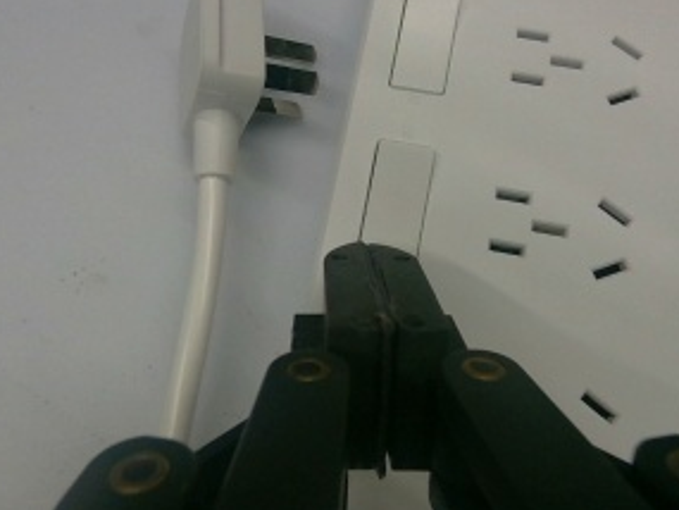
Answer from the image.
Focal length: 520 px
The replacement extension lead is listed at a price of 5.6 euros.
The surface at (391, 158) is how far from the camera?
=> 123 millimetres
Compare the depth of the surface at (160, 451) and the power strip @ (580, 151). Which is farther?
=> The power strip @ (580, 151)
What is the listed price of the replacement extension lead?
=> The listed price is 5.6 euros.
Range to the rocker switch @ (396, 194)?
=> 121 millimetres
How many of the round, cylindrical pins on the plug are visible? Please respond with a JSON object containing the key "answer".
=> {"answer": "The pins on the plug are not round and cylindrical; they are flat blades, and three are visible."}
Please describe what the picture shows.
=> The picture shows a gripper positioned over a power strip, with an electrical plug and its cable lying to the left.
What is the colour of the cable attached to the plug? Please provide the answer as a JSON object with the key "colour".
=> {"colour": "white"}
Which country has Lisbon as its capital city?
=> Portugal
